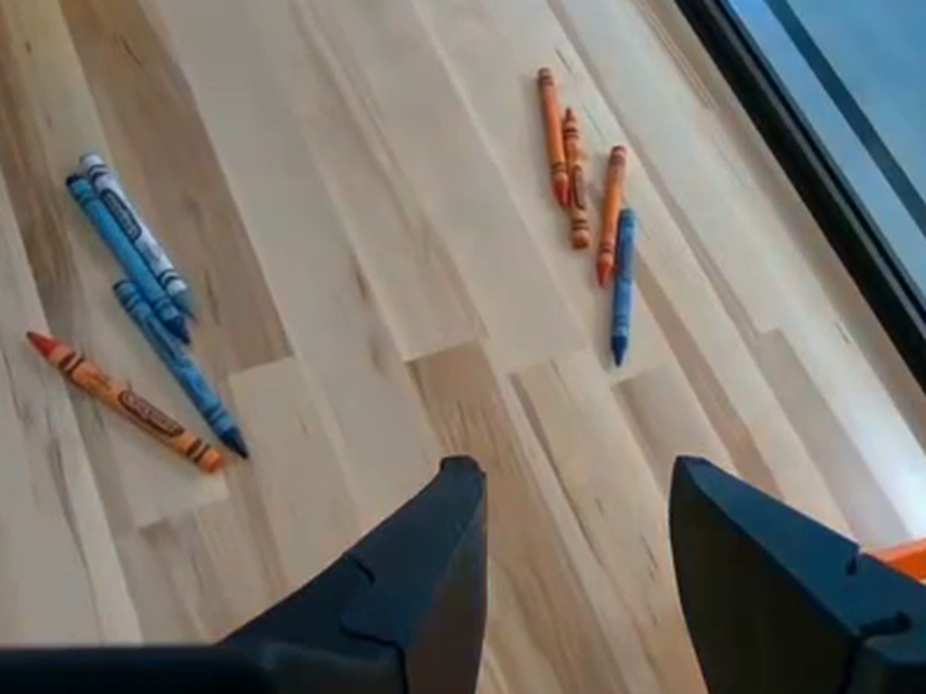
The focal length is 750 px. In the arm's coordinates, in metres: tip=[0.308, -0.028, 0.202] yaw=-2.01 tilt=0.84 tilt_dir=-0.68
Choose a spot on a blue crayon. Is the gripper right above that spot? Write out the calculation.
Blue crayon: pixel (172, 356)
Going straight down, the gripper lands at: (408, 637)
Offset right in the picture ≈ -0.106 m
Offset up in the picture ≈ 0.105 m
Picture right, in the arm's axes = (cos(yaw), sin(yaw)) = (cos(-2.01), sin(-2.01)) = (-0.425, -0.905)
Picture up, in the arm's axes = (-sin(yaw), cos(yaw)) = (0.905, -0.425)
Move = offset right × picture right + offset up × picture up = -0.106 × (-0.425, -0.905) + 0.105 × (0.905, -0.425) = (0.140, 0.051) m
New position = tip + move = (0.308, -0.028) + (0.140, 0.051) = (0.448, 0.023) m
Distance to move = √(0.140² + 0.051²) = 0.149 m
Lined up (within 0.02 m)? 0.149 ≥ 0.02, so no
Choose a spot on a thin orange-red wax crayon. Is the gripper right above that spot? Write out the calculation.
Thin orange-red wax crayon: pixel (616, 154)
Going straight down, the gripper lands at: (408, 637)
Offset right in the picture ≈ 0.099 m
Offset up in the picture ≈ 0.259 m
Picture right, in the arm's axes = (cos(yaw), sin(yaw)) = (cos(-2.01), sin(-2.01)) = (-0.425, -0.905)
Picture up, in the arm's axes = (-sin(yaw), cos(yaw)) = (0.905, -0.425)
Move = offset right × picture right + offset up × picture up = 0.099 × (-0.425, -0.905) + 0.259 × (0.905, -0.425) = (0.192, -0.200) m
New position = tip + move = (0.308, -0.028) + (0.192, -0.200) = (0.500, -0.228) m
Distance to move = √(0.192² + (-0.200)²) = 0.277 m
Lined up (within 0.02 m)? 0.277 ≥ 0.02, so no
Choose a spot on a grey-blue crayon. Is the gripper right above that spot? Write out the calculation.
Grey-blue crayon: pixel (100, 175)
Going straight down, the gripper lands at: (408, 637)
Offset right in the picture ≈ -0.151 m
Offset up in the picture ≈ 0.187 m
Picture right, in the arm's axes = (cos(yaw), sin(yaw)) = (cos(-2.01), sin(-2.01)) = (-0.425, -0.905)
Picture up, in the arm's axes = (-sin(yaw), cos(yaw)) = (0.905, -0.425)
Move = offset right × picture right + offset up × picture up = -0.151 × (-0.425, -0.905) + 0.187 × (0.905, -0.425) = (0.233, 0.057) m
New position = tip + move = (0.308, -0.028) + (0.233, 0.057) = (0.541, 0.029) m
Distance to move = √(0.233² + 0.057²) = 0.240 m
Lined up (within 0.02 m)? 0.240 ≥ 0.02, so no
